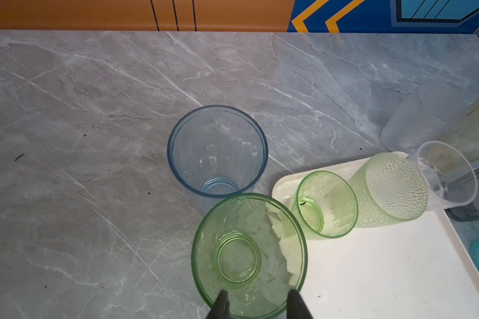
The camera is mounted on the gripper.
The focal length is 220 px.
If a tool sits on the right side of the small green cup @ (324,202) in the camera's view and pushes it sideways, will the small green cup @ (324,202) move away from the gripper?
No
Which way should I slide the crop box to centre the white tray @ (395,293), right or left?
Right
